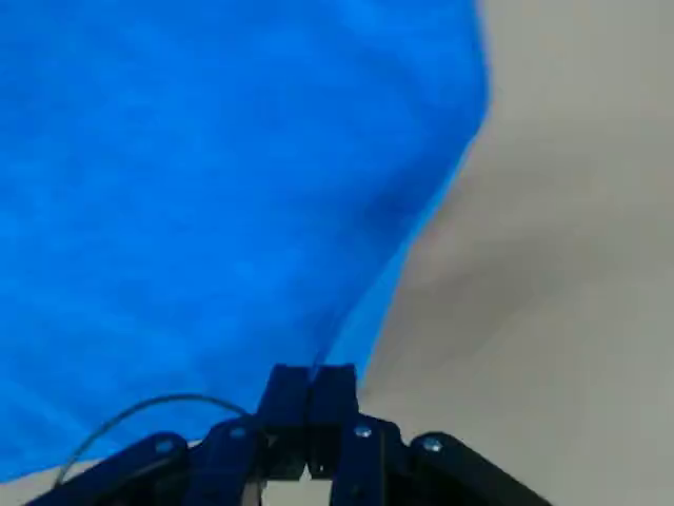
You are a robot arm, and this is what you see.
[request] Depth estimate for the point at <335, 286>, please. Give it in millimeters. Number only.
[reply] 262
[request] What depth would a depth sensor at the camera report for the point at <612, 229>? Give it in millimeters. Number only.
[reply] 244
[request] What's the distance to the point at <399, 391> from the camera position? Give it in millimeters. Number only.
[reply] 286
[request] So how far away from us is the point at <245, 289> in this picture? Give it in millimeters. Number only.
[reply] 265
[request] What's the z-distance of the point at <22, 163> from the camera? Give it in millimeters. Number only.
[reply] 246
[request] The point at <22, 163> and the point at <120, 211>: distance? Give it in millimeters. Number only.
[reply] 63
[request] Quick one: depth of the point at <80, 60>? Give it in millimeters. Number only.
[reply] 226
